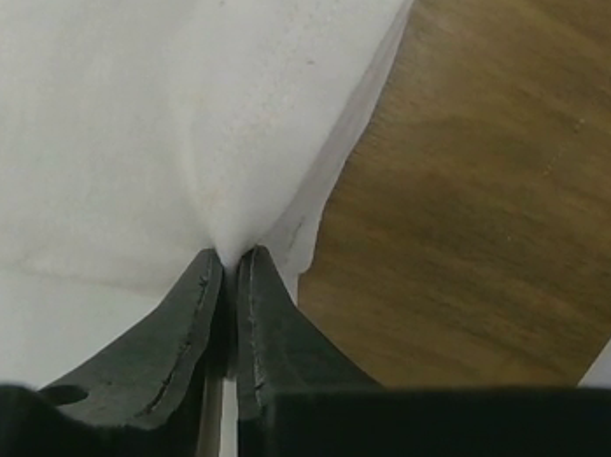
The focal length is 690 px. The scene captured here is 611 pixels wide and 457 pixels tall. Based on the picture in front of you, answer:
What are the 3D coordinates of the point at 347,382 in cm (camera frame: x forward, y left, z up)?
(8.0, -0.5, -1.7)

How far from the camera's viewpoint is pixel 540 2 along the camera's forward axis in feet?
0.481

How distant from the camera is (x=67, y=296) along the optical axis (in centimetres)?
15.7

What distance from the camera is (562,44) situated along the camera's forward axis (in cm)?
15.1

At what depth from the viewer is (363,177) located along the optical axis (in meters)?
0.158

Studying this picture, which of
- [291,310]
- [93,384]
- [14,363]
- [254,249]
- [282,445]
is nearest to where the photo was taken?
[282,445]

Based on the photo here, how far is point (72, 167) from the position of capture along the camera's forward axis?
5.55 inches

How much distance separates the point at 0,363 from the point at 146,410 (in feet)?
0.368

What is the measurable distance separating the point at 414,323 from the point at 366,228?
0.028 meters

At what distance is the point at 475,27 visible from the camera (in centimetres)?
14.7

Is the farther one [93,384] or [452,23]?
[452,23]

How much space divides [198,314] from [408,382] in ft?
0.299

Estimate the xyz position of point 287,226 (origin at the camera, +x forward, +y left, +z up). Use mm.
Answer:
(155, 4, 1)

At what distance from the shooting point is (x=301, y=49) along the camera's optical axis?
5.51 inches

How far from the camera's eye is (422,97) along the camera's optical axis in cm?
15.2

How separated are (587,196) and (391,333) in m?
0.056

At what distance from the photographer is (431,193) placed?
0.528 ft

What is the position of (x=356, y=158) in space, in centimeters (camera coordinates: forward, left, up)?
(15.6, -1.1, 1.6)

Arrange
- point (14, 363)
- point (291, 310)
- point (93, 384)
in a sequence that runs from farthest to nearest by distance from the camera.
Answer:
1. point (14, 363)
2. point (291, 310)
3. point (93, 384)

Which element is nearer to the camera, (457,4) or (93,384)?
(93,384)

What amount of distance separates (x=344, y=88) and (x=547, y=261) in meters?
0.067

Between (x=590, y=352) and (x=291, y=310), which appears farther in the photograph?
(x=590, y=352)
